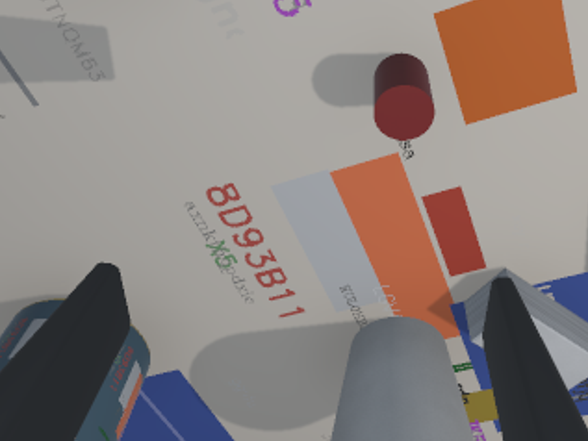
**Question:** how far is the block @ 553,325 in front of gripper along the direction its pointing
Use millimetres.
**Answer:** ~122 millimetres

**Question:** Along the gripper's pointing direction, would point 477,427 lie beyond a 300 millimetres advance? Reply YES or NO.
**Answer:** NO

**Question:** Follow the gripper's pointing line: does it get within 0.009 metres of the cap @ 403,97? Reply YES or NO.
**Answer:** NO

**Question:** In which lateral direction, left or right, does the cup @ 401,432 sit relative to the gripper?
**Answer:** right

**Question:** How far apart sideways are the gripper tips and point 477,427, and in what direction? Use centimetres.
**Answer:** right: 7.6 centimetres

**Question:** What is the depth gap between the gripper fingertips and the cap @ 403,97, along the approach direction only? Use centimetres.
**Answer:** ~10.7 centimetres

